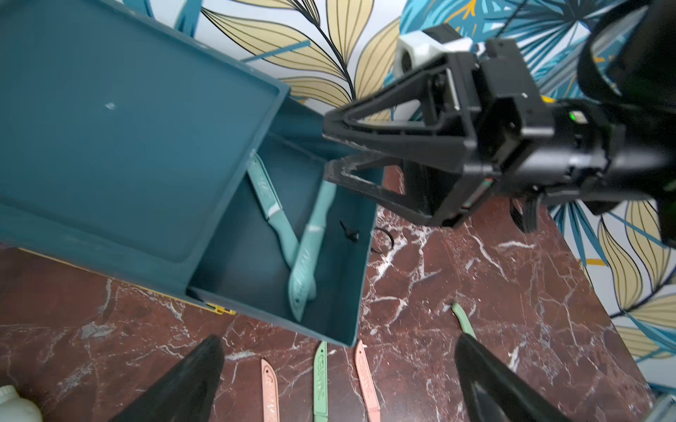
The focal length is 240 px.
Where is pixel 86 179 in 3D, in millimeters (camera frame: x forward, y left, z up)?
(144, 152, 17)

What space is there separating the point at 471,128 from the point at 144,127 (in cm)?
20.8

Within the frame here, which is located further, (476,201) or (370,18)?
(370,18)

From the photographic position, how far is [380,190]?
169mm

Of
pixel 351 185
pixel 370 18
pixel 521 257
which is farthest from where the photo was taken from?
pixel 521 257

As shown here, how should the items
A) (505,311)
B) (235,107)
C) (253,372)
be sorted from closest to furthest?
(235,107) → (253,372) → (505,311)

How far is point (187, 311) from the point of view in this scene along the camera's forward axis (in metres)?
0.316

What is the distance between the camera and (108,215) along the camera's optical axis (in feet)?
0.459

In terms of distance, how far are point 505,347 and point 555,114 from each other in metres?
0.479

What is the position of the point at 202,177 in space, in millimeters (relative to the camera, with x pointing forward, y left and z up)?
(166, 95, 22)

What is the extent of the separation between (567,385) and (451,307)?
0.913 ft

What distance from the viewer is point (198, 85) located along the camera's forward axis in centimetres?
19.5

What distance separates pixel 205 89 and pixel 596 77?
0.266 meters

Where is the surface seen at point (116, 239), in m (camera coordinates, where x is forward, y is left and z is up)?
(0.136, 0.128, -0.016)

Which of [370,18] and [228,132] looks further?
[370,18]

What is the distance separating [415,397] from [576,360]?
1.308ft

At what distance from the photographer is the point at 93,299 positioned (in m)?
0.292

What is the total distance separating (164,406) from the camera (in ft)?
0.212

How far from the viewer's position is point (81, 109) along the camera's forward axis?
0.158 metres

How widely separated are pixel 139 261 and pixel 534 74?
89.3 cm

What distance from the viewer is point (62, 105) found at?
0.156 m

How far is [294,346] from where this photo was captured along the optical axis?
34.0 cm

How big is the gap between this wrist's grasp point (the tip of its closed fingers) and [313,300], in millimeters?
124

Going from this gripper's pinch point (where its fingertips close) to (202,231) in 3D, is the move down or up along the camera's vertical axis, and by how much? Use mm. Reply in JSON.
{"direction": "up", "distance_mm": 37}

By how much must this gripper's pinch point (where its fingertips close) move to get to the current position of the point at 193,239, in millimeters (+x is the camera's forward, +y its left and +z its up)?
(53, 90, 33)

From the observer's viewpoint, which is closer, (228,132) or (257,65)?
(228,132)

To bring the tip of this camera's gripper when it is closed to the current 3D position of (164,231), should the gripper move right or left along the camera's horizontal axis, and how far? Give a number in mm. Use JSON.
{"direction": "left", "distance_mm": 106}
